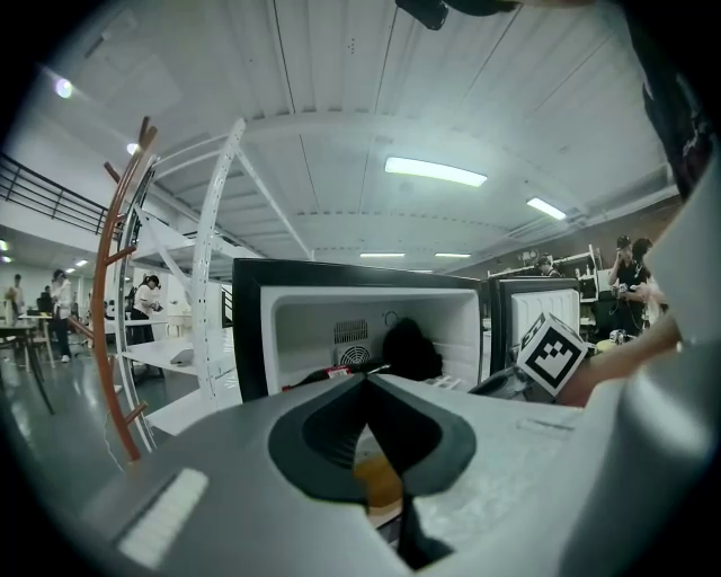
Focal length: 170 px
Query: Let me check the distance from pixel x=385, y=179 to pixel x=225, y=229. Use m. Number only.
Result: 2.05
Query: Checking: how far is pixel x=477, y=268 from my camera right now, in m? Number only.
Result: 4.61
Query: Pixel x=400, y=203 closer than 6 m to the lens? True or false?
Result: True
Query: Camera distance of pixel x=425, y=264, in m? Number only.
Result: 4.92
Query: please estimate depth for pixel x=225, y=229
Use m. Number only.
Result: 1.19
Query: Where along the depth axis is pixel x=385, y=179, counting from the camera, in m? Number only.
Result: 2.13
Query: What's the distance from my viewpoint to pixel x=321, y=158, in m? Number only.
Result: 1.70
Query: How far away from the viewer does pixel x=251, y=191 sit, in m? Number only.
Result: 0.78
